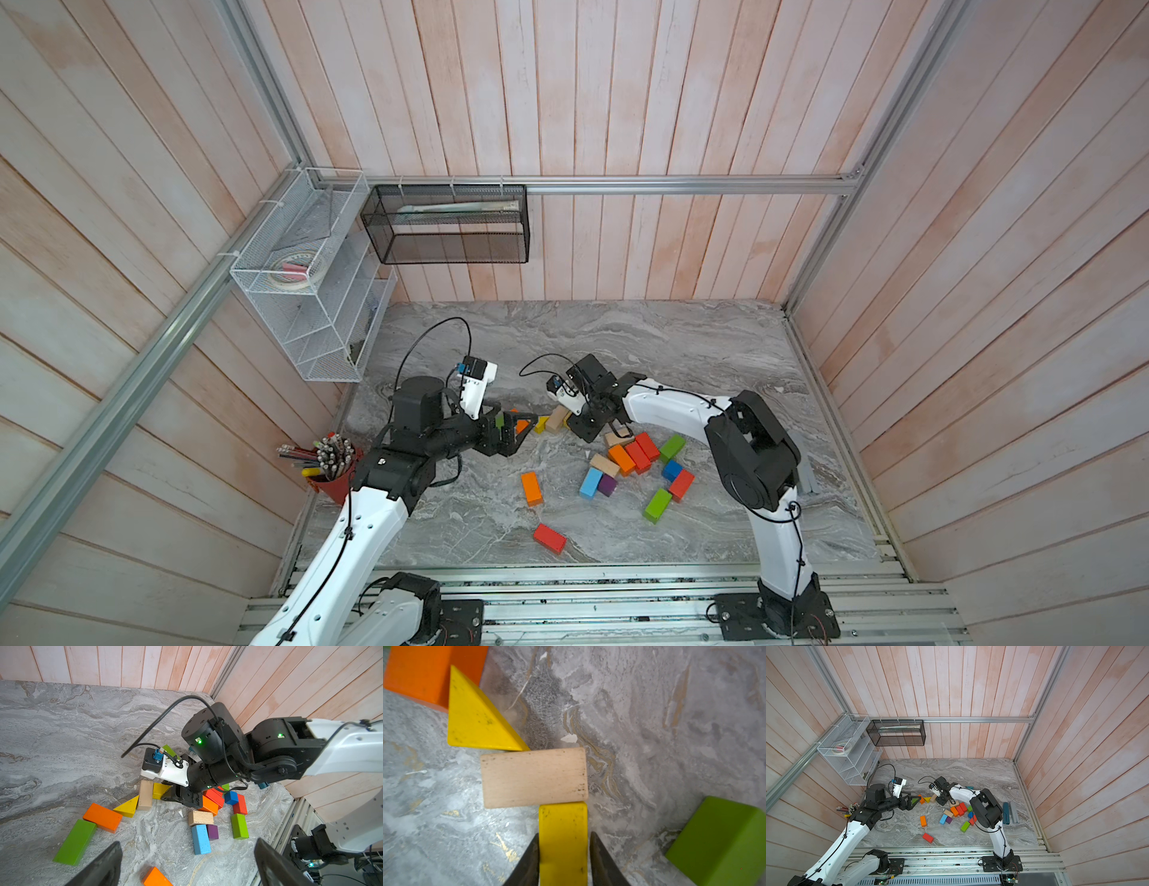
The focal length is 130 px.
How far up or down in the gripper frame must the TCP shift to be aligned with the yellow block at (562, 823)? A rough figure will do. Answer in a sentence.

Jog 26mm up.

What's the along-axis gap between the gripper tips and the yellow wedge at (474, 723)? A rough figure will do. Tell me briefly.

About 12mm, forward only.

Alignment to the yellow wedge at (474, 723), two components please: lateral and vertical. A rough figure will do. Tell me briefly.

51mm to the left and 74mm up, then it's aligned.

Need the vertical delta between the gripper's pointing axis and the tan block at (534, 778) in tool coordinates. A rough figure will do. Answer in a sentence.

Offset is 47mm up.

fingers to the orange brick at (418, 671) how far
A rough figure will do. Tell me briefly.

Something like 127mm.

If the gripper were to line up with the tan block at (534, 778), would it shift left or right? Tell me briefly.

Easy: left.

